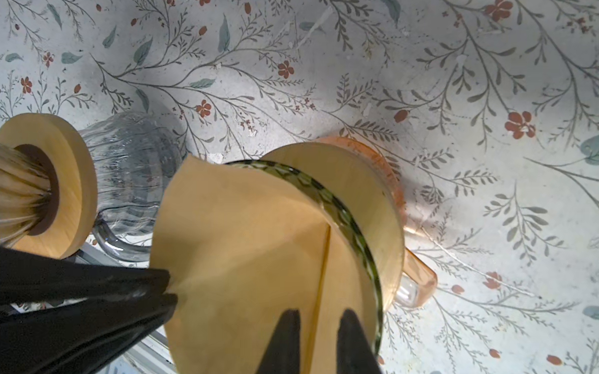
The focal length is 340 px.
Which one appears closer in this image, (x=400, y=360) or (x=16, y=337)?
(x=16, y=337)

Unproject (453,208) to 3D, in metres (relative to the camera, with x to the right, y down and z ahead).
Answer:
(0.113, 0.013, 0.243)

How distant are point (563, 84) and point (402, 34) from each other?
111mm

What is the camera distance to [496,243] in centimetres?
23.7

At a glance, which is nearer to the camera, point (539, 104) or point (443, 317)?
point (539, 104)

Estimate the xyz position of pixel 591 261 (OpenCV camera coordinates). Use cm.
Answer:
(19.2, 4.5, 21.7)

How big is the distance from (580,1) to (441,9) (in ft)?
0.276

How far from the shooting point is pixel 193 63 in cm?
30.7

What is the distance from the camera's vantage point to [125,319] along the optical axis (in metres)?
0.121

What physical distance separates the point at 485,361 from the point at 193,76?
32.2 centimetres

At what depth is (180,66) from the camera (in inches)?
12.31

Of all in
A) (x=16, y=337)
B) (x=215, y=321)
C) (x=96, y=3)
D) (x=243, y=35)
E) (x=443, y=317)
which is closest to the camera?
(x=16, y=337)

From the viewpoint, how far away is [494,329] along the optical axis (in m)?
0.248

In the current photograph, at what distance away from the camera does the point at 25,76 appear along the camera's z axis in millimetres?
395

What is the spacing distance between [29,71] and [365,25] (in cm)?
39.1

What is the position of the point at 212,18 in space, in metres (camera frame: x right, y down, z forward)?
(-0.079, -0.144, 0.292)

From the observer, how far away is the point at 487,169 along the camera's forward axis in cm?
23.0

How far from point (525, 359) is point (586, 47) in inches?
7.97

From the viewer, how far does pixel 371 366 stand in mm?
75

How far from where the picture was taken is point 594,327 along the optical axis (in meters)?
0.223

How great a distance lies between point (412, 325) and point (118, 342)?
211 mm

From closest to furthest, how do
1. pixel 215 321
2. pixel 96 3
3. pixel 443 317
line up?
pixel 215 321 < pixel 443 317 < pixel 96 3

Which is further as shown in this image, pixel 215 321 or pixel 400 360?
pixel 400 360
